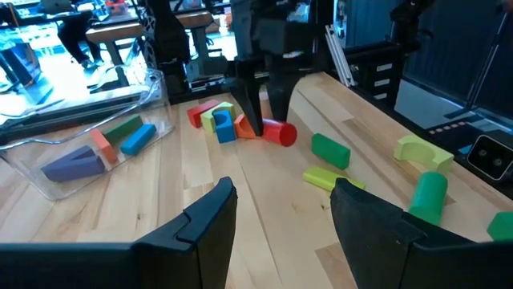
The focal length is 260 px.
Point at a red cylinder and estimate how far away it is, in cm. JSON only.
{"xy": [280, 132], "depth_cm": 31.8}
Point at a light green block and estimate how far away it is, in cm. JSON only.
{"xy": [418, 151], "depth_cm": 34.5}
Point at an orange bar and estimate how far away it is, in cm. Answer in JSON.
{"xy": [106, 148], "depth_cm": 41.4}
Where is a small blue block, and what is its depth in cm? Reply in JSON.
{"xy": [138, 140], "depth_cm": 44.9}
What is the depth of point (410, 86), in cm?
233.2
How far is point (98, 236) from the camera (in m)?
0.315
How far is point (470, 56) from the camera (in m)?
1.824
